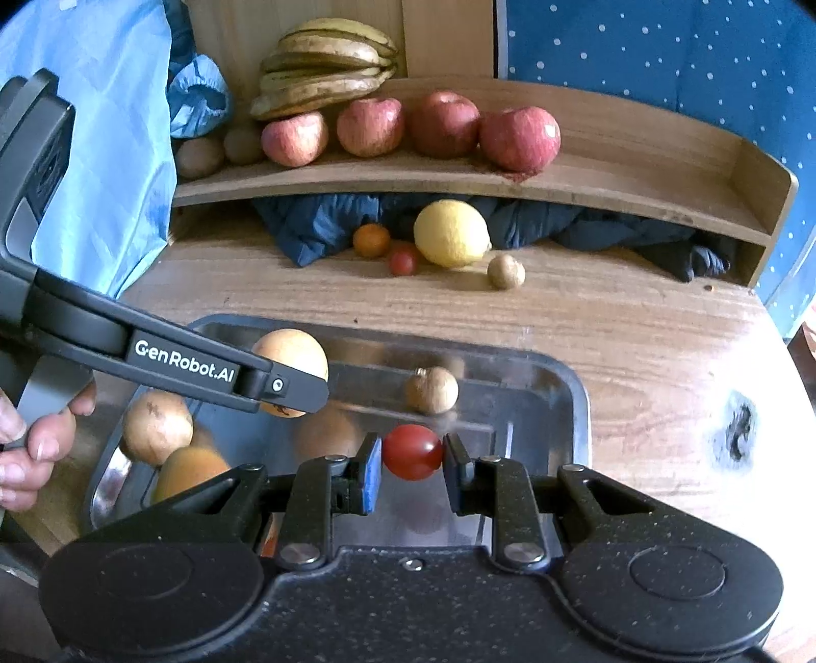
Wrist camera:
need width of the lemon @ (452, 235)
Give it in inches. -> roughly 2.3 inches
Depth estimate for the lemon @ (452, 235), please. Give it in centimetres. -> It's about 28.3 centimetres away.
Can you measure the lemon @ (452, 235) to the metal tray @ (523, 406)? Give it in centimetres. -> It's about 14.0 centimetres.
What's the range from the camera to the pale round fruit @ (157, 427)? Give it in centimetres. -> 18.6 centimetres or so.
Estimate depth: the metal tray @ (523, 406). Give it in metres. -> The metal tray @ (523, 406) sits about 0.224 metres away.
